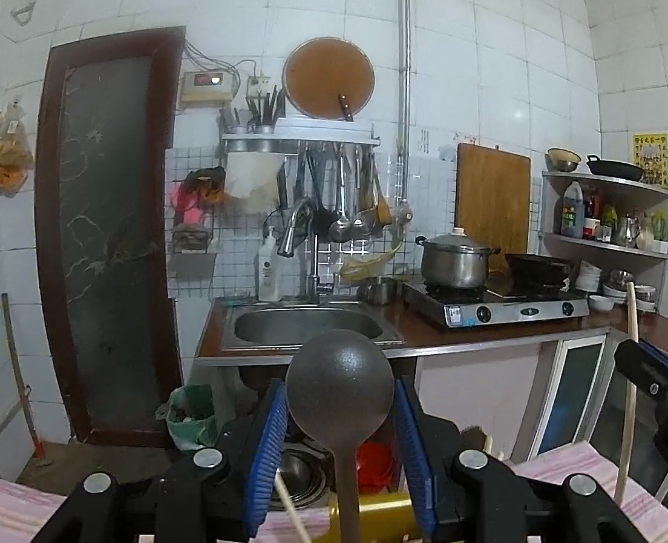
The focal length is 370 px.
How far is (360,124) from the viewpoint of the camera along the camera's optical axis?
1422 mm

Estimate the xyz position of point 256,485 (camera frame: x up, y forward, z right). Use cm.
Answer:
(-4.6, 7.0, -1.7)

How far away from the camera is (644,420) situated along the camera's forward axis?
100.2 centimetres

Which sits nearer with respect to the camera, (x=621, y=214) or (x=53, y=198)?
(x=53, y=198)

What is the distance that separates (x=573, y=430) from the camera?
1.30 metres

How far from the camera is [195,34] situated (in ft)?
4.03

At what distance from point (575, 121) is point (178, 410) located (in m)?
2.44

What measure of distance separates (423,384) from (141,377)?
1200 millimetres

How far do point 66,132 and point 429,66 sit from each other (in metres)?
1.59

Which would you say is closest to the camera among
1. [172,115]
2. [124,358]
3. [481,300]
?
[481,300]

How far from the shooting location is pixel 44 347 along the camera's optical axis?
1.31 meters

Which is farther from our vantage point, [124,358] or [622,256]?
[622,256]

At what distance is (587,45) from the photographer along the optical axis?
1.63 meters

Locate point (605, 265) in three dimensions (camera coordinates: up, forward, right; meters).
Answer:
(0.061, 1.672, 1.501)

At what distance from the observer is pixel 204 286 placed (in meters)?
1.43

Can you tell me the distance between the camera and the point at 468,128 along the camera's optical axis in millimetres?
1548

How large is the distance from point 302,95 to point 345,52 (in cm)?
27.2

